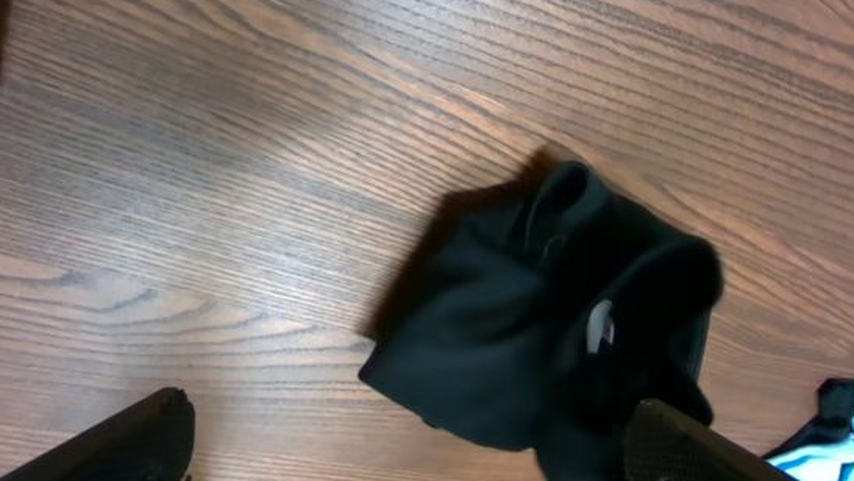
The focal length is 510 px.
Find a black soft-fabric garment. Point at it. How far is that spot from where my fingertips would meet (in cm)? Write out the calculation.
Where the fingertips would meet: at (408, 416), depth ~ 9.5 cm
Black soft-fabric garment: at (559, 264), depth ~ 30.0 cm
Forward = object depth - fingertip depth = 30.0 - 9.5 = 20.5 cm
Right of the fingertips ~ 8.7 cm
Down from the fingertips ~ -1.7 cm
Straight-line distance = sqrt(forward**2 + right**2 + down**2) = sqrt(20.5**2 + 8.7**2 + (-1.7)**2) = 22.3 cm
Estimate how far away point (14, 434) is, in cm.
30.4
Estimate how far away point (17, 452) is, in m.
0.312
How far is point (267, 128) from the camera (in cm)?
24.5
